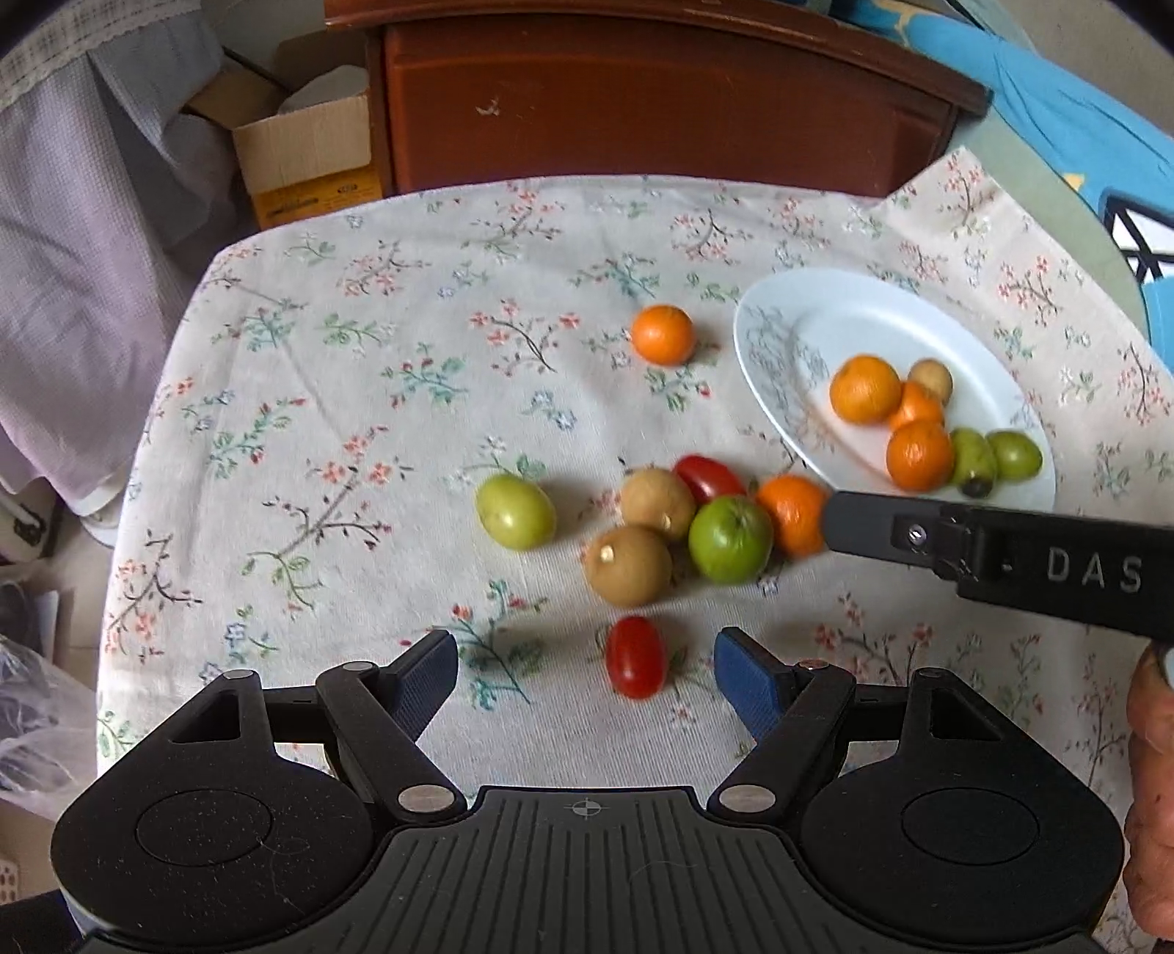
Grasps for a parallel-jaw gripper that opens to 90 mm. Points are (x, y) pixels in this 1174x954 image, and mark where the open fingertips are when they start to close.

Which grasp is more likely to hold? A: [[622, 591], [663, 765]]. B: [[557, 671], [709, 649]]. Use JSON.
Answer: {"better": "B", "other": "finger_hits_object"}

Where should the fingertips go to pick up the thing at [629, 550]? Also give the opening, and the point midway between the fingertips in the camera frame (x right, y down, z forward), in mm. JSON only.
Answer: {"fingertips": [[555, 684], [707, 636]], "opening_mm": 53, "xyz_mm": [15, 49, 170]}

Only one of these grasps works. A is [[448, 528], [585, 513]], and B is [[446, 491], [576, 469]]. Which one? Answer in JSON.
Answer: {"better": "A", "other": "slips"}

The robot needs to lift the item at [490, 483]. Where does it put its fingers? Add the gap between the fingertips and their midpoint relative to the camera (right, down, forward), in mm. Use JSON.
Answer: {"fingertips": [[468, 558], [556, 485]], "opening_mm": 43, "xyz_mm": [-26, 5, 195]}

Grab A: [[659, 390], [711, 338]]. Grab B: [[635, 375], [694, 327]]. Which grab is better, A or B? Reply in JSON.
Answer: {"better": "B", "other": "slips"}

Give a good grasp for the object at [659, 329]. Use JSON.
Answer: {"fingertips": [[616, 315], [704, 382]]}

